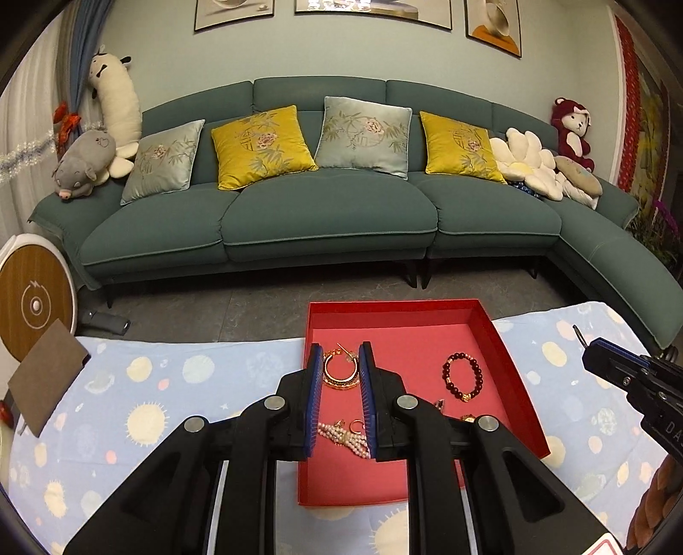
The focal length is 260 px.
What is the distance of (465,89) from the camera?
1176 millimetres

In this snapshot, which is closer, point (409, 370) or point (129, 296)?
point (409, 370)

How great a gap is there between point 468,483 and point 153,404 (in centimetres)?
34.8

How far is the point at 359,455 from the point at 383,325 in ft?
0.603

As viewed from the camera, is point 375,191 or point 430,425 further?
point 375,191

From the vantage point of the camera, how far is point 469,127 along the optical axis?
1089 mm

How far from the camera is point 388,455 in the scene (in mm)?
66

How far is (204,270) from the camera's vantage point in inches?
32.88

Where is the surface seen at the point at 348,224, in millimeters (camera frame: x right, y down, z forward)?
(15, -189, 785)

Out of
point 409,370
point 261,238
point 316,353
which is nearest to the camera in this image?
point 316,353

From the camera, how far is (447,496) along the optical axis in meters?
0.042

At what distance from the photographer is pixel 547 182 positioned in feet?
3.388

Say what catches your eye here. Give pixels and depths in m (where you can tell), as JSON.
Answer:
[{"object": "hoop earring", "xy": [340, 370]}, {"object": "bead bracelet", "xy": [463, 378]}, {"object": "tray", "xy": [508, 367], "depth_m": 0.260}, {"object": "sofa", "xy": [325, 214], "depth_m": 0.782}]

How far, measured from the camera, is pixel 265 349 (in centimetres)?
33.3

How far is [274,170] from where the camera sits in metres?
0.978

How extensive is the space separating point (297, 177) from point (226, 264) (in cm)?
43.2

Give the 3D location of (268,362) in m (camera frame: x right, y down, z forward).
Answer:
(-0.095, 0.096, 0.318)

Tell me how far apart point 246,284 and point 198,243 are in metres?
0.368
